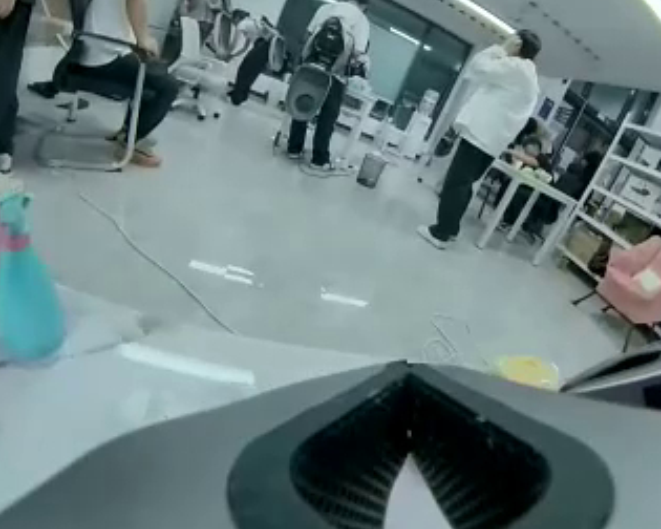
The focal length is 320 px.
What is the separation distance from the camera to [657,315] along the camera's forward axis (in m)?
1.571

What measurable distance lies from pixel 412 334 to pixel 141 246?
1.120 metres

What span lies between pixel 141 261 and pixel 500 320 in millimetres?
1724

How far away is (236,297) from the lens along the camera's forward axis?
1.163 meters

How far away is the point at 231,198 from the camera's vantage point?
1.765 meters

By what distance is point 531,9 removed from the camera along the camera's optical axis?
110.09 inches

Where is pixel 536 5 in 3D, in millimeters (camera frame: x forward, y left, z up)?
(2658, -2521, 3322)

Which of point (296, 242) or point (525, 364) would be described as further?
point (296, 242)

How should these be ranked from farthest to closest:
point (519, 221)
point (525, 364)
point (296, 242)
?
1. point (519, 221)
2. point (296, 242)
3. point (525, 364)

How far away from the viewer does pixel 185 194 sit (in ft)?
5.290

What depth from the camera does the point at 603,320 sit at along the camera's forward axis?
2080 mm

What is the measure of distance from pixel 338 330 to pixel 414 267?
2.642 feet

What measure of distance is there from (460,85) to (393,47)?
1233 millimetres

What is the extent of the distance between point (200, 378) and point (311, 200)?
184.7 centimetres

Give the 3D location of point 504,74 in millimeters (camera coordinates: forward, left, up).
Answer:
(1499, -1023, 1145)

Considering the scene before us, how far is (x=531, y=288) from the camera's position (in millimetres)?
2181

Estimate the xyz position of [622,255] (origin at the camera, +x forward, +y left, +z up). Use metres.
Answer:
(1.856, -2.267, -0.014)

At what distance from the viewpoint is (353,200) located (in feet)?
8.040

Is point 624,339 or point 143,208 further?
point 624,339

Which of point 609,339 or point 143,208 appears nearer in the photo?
point 143,208

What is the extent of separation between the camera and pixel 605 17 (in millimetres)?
2027

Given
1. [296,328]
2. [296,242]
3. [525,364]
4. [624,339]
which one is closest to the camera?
[525,364]

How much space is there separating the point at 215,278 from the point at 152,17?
253.6 centimetres
